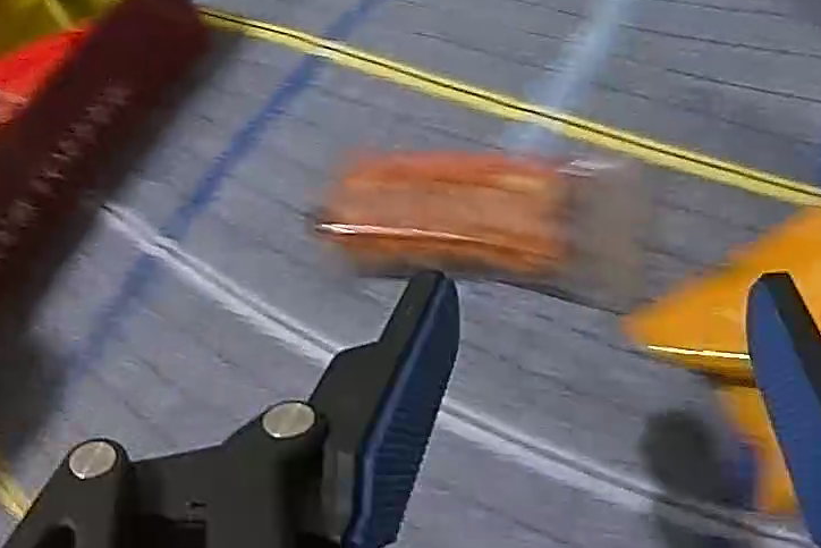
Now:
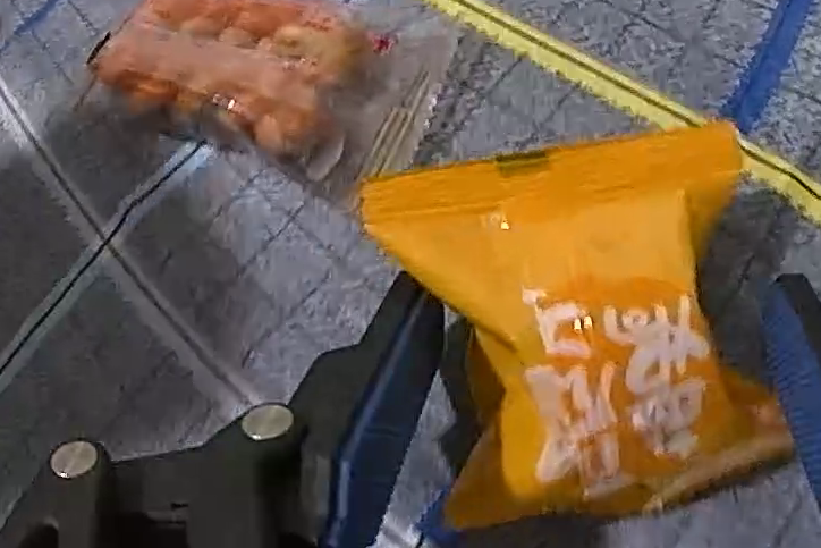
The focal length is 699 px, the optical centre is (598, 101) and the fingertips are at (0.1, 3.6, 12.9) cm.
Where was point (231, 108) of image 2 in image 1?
[492, 247]
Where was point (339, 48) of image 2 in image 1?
[558, 189]
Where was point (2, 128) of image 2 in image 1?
[216, 301]
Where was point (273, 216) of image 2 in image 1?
[541, 325]
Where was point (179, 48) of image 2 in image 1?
[416, 207]
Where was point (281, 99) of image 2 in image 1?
[532, 233]
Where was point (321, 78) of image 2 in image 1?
[555, 214]
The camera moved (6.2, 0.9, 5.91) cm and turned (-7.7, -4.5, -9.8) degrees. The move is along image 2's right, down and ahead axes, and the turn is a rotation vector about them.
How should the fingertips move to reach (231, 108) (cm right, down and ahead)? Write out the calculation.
Same point in image 1: (492, 247)
Lens distortion: too large to triangulate
Estimated depth ≈ 13.8 cm
Right of the camera ≈ -8.0 cm
Down from the camera ≈ 0.2 cm
Offset = (right, down, depth) - fingertips = (-8.0, 0.2, 13.8) - (0.1, 3.6, 12.9) = (-8.1, -3.4, 0.9) cm
Is that point where the fingertips would close? no
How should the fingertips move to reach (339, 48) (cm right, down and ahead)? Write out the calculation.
Same point in image 1: (558, 189)
Lens distortion: small
Corrected for the turn = (558, 189) rotated by (7.7, 4.5, 9.8) degrees = (607, 92)
Disparity in x = 607 - 339 = 268 px
Pixels from centre = 607 - 598 = 9 px
Depth = (focal length × move right - pixels from centre × move ahead) / disparity = (699 × 6.2 - 9 × 5.91) / 268 = (4333.8 - 53.19) / 268 = 4280.61 / 268 = 16.0 cm
Right of the camera ≈ -6.3 cm
Down from the camera ≈ -1.3 cm
Offset = (right, down, depth) - fingertips = (-6.3, -1.3, 16.0) - (0.1, 3.6, 12.9) = (-6.4, -4.9, 3.1) cm
Is that point where the fingertips would close? no
